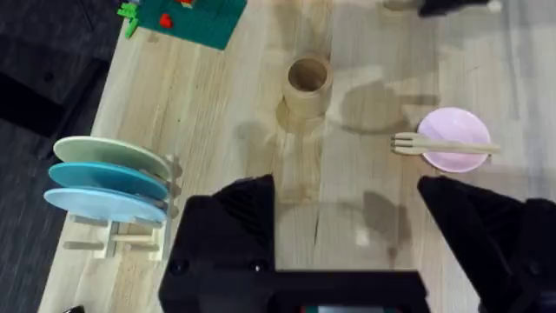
* **the container len:** 75 millimeters
* **distance the green brick baseplate at [187, 18] to the container at [306, 83]:** 215 millimeters
* **the container observed depth:** 392 millimeters
